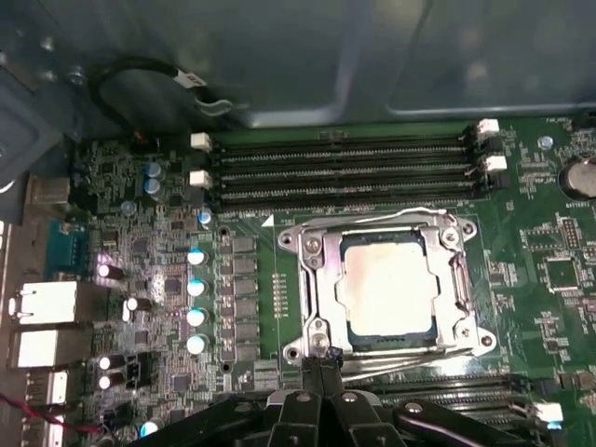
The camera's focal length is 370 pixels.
Which one is closer to the lens, point column 122, row 222 or point column 78, row 351, in this image? Answer in a sentence.
Answer: That's point column 78, row 351.
How far into the scene is point column 92, row 264, counting from the camera? Tell me briefly.
Answer: Somewhere near 0.188 m.
Estimate depth: point column 234, row 131. Tell me briefly.
Answer: 0.206 m, roughly.
Work out how far point column 555, row 47 is from the camera's viewpoint. Answer in a sentence.
Answer: It's 0.158 m away.
